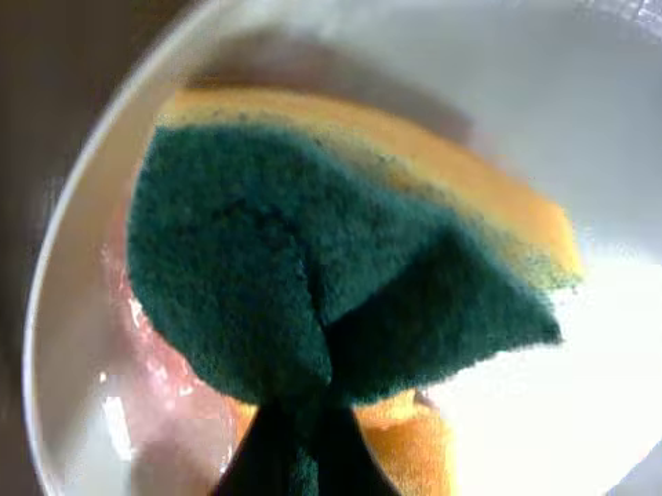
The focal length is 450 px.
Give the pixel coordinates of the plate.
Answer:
(639,345)

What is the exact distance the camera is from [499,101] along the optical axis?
96 mm

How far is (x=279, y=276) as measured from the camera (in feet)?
0.294

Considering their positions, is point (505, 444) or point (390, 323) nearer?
point (390, 323)

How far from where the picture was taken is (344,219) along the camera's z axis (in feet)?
0.292

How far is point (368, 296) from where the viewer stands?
9.5 cm

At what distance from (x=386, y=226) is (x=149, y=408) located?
75 mm

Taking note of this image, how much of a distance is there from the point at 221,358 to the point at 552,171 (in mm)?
84

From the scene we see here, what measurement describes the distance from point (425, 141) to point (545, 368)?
70 millimetres

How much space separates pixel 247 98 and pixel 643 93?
3.38 inches

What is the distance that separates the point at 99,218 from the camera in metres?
0.093

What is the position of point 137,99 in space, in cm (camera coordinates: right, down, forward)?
(-3.8, -2.9, 8.5)

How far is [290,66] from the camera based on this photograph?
0.091 metres

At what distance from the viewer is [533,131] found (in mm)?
99

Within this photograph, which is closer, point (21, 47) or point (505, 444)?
point (21, 47)

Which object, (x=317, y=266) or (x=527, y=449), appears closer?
(x=317, y=266)

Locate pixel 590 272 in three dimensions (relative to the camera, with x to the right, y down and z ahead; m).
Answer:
(0.064, 0.006, 0.113)

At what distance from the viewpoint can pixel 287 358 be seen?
0.299ft
